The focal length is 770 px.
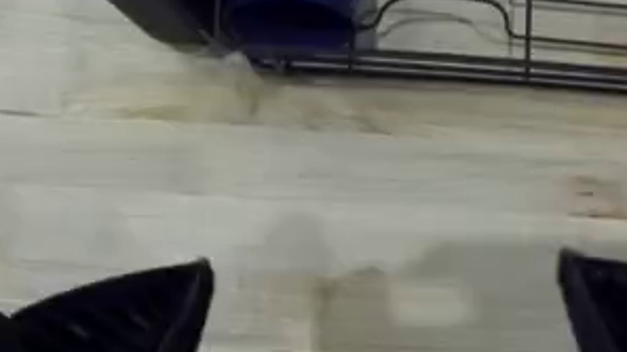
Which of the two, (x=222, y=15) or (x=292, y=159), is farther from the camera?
(x=292, y=159)

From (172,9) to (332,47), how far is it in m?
0.094

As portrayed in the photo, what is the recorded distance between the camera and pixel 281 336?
0.467m

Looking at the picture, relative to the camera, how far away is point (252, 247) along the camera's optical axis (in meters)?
0.478

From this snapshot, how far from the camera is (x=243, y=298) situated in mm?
473

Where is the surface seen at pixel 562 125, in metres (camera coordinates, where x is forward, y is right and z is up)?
(0.479, 0.157, 0.032)

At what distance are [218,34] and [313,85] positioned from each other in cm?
6.7

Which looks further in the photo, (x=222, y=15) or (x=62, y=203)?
(x=62, y=203)

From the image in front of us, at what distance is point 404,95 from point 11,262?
263mm

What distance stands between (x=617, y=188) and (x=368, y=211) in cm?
15.6

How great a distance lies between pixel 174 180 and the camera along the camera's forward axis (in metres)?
0.489

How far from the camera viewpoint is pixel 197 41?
1.556 ft

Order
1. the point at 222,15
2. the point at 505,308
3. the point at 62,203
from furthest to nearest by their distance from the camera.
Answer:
1. the point at 62,203
2. the point at 505,308
3. the point at 222,15

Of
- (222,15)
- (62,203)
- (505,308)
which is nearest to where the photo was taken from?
(222,15)

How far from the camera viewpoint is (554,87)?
48.3cm

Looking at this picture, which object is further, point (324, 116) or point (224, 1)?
point (324, 116)

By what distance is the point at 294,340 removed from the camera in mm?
466

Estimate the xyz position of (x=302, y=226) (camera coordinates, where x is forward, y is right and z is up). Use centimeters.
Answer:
(47.8, -0.6, -3.1)

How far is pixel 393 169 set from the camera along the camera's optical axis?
0.481 metres

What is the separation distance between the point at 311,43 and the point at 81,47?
15.7cm

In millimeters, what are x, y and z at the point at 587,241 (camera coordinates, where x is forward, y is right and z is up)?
(465, 170, -40)

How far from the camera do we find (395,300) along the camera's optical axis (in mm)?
466

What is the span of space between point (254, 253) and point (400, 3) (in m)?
0.186
